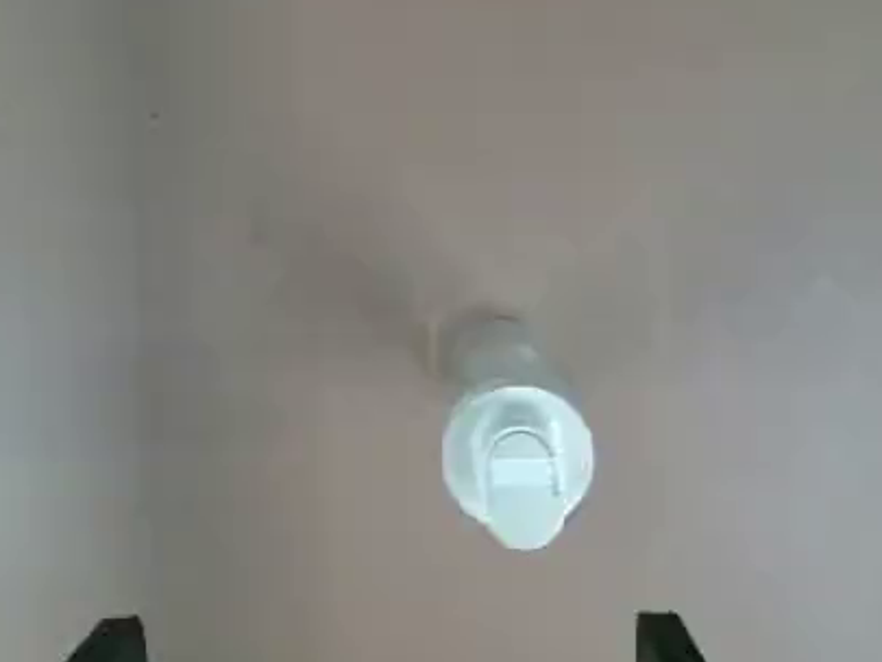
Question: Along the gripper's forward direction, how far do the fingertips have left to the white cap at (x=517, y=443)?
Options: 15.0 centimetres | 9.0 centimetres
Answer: 15.0 centimetres

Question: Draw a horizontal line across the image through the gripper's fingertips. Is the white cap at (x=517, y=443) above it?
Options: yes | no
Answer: yes

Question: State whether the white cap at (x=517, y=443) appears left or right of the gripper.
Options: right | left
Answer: right

